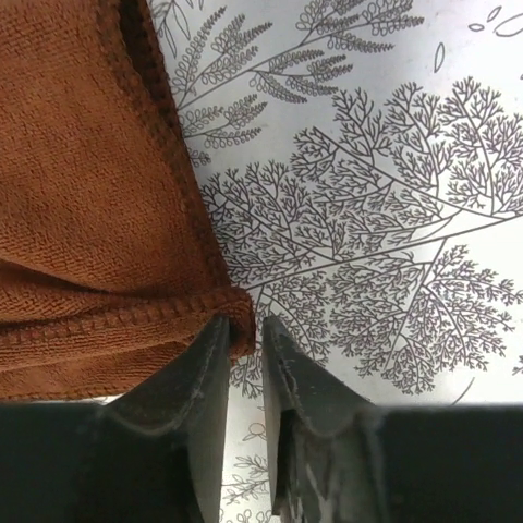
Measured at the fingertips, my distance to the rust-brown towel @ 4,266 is 9cm.
